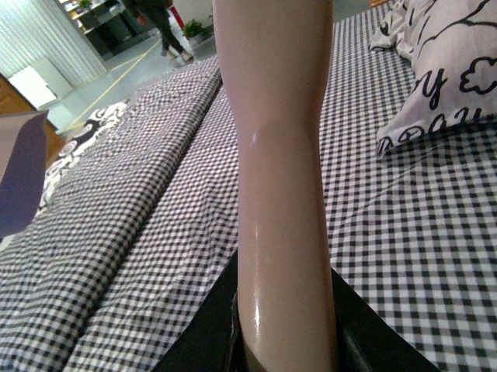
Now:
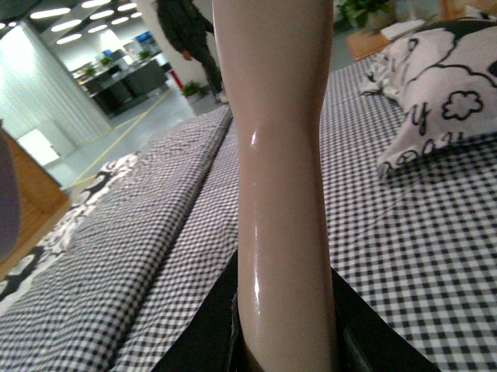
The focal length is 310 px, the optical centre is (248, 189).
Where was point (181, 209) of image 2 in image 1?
[164, 171]
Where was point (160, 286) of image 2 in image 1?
[137, 253]
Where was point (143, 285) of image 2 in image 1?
[118, 252]
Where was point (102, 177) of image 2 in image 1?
[91, 126]
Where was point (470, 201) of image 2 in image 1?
[476, 192]
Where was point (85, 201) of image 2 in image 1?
[71, 152]
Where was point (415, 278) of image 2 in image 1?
[399, 277]
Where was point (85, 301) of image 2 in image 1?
[57, 265]
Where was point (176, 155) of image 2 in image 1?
[164, 108]
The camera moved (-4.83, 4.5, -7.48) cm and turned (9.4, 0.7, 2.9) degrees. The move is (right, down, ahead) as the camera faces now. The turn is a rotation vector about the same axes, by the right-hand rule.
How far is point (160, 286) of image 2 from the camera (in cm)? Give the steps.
Same point in image 1: (137, 253)
Lens distortion: small
Without the rotation = (137, 253) rotated by (-9.4, -0.7, -2.9) degrees = (132, 315)
Parallax in y = 315 − 286 = 29 px
Pixels from centre = 315 − 189 = 126 px
Depth = (focal length × move down − pixels from centre × move ahead) ÷ parallax = (310 × 4.5 − 126 × (-7.48)) ÷ 29 = (1395 − (-942.48)) ÷ 29 = 2337.48 ÷ 29 = 80.6 cm
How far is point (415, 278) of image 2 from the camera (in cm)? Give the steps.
Same point in image 1: (399, 277)
Lens distortion: small
Without the rotation = (399, 277) rotated by (-9.4, -0.7, -2.9) degrees = (409, 326)
Parallax in y = 326 − 278 = 48 px
Pixels from centre = 326 − 189 = 137 px
Depth = (focal length × move down − pixels from centre × move ahead) ÷ parallax = (310 × 4.5 − 137 × (-7.48)) ÷ 48 = (1395 − (-1024.76)) ÷ 48 = 2419.76 ÷ 48 = 50.4 cm
